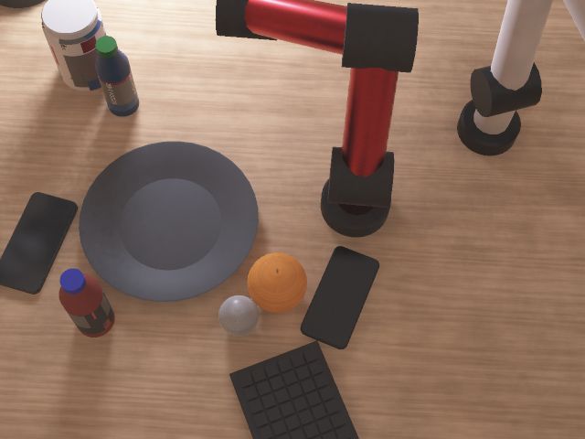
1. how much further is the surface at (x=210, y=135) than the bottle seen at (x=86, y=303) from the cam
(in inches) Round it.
10 in
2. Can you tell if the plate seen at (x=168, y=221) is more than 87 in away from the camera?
No
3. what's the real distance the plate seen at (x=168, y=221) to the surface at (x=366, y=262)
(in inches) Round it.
12 in
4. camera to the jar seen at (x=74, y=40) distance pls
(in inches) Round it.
48 in
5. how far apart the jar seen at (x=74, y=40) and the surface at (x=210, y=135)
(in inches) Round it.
10 in
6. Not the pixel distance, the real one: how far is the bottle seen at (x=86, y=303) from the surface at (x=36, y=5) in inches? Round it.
24 in
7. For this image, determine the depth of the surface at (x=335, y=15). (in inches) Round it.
40 in
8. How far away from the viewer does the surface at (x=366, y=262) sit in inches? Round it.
47 in
